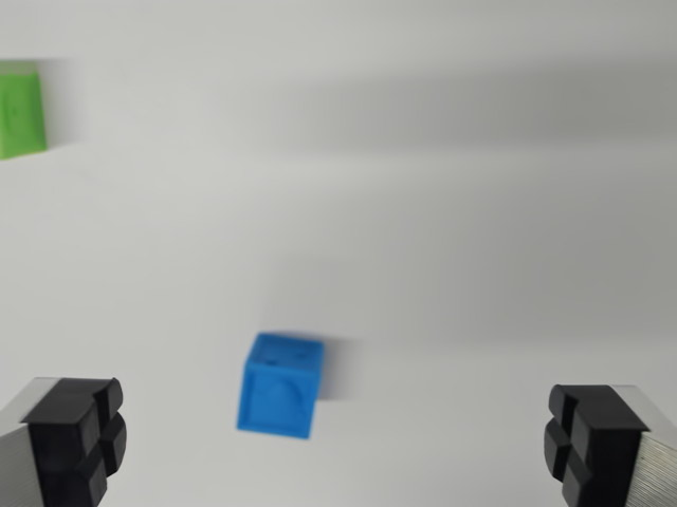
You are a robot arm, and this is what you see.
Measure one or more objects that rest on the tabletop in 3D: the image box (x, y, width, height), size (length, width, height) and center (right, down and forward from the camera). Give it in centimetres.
blue cube: [238, 334, 86, 104], [5.5, 5.3, 5.1], [-4.2, 9.6, 40.4] cm

